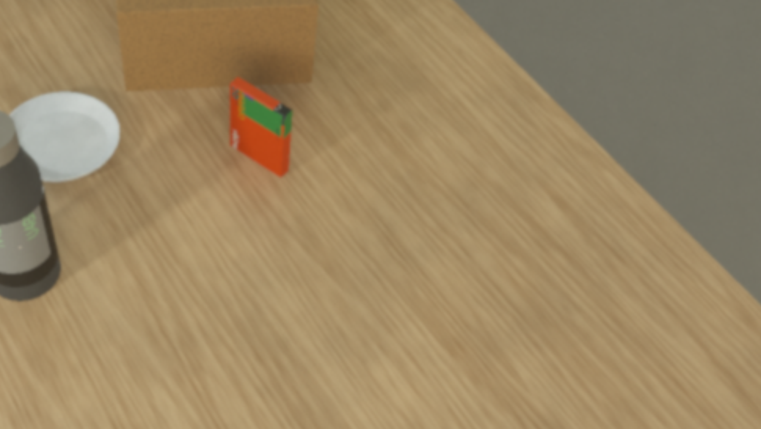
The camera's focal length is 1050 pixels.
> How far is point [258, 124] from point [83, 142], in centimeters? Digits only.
12.1
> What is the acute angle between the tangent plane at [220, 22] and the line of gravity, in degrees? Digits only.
0
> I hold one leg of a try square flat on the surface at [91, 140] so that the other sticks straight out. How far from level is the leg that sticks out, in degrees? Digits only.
90
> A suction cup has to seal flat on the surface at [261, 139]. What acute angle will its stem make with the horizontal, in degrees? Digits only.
0
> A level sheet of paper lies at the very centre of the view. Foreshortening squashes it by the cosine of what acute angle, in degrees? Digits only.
38
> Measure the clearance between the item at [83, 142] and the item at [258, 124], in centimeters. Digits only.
7.2
